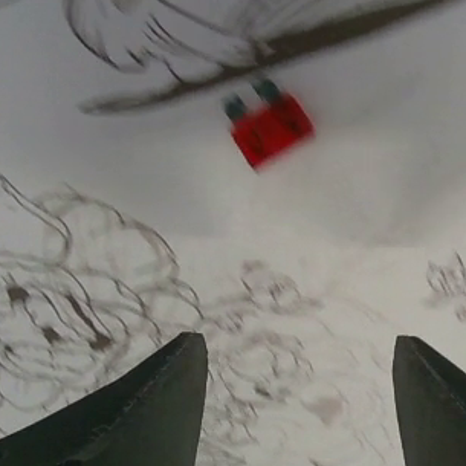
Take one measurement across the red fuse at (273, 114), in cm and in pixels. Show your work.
Physical size ≈ 1.8 cm
Edge pixels: (235, 138), (297, 101)
Size in the image = √((297 − 235)² + (138 − 101)²) = 72 px
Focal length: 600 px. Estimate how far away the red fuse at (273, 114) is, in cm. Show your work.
Depth = focal length × physical size / size in the image = 600 × 1.8 / 72 = 15.0 cm
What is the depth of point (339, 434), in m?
0.210
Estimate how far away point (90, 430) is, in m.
0.087
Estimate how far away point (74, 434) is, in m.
0.084
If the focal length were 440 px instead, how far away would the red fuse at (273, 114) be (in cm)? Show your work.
Depth = focal length × physical size / size in the image = 440 × 1.8 / 72 = 11.0 cm
